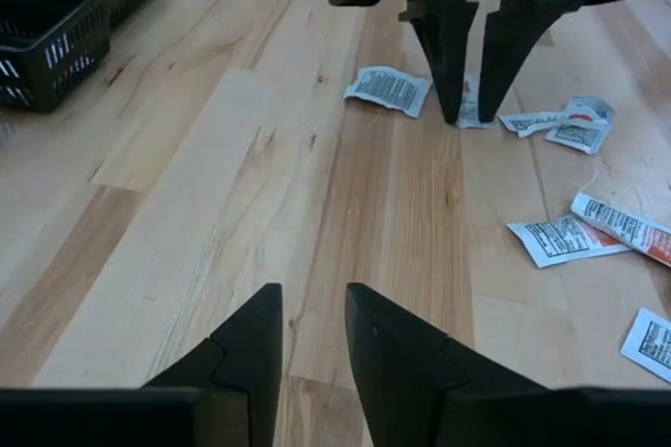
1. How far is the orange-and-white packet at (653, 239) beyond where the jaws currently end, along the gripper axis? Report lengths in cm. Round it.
Roughly 11 cm.
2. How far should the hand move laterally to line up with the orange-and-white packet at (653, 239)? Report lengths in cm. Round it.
For the orange-and-white packet at (653, 239): 19 cm right.
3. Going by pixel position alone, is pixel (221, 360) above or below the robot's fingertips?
Pixel (221, 360) appears below the robot's fingertips in the image.
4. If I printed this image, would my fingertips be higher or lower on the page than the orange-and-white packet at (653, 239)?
The fingertips are lower in the image.
